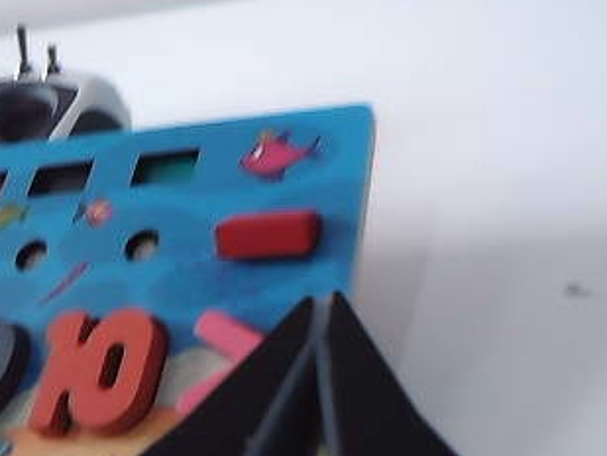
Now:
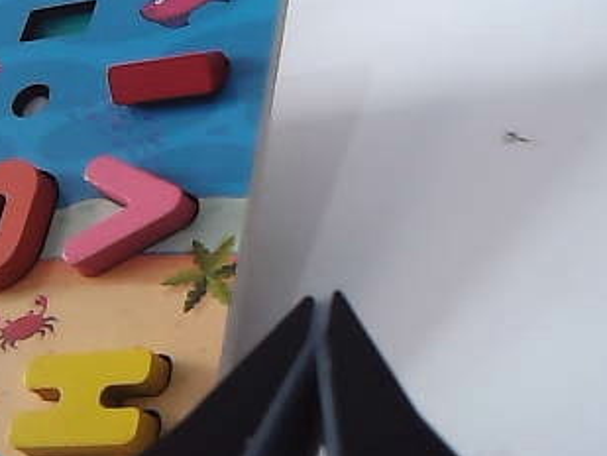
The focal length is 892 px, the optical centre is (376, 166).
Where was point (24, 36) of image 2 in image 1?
[134, 180]
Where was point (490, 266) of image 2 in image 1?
[558, 425]
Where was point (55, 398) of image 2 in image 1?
out of view
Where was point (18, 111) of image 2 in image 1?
[129, 254]
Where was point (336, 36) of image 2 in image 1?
[405, 167]
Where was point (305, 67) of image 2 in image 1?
[376, 198]
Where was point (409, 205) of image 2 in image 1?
[480, 354]
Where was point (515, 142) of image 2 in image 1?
[574, 297]
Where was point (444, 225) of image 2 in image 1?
[514, 378]
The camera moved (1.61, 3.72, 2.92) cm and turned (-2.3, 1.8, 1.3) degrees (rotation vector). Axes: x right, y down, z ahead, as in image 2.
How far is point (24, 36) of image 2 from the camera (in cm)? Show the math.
Match in image 1: (134, 180)
Lens distortion: small
Corrected for the turn = (134, 180) rotated by (2.3, -1.8, -1.3) degrees = (104, 150)
Shift in y = 150 − 36 = 114 px
Pixels from centre = 150 − 166 = -16 px
Depth = (focal length × move down − pixels from centre × move ahead) ÷ shift = (892 × 3.72 − (-16) × 2.92) ÷ 114 = (3318.24 − (-46.72)) ÷ 114 = 3364.96 ÷ 114 = 29.5 cm
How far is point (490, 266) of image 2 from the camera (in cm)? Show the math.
Match in image 1: (558, 425)
Lens distortion: small
Corrected for the turn = (558, 425) rotated by (2.3, -1.8, -1.3) degrees = (533, 381)
Shift in y = 381 − 266 = 115 px
Pixels from centre = 381 − 166 = 215 px
Depth = (focal length × move down − pixels from centre × move ahead) ÷ shift = (892 × 3.72 − 215 × 2.92) ÷ 115 = (3318.24 − 627.8) ÷ 115 = 2690.44 ÷ 115 = 23.4 cm
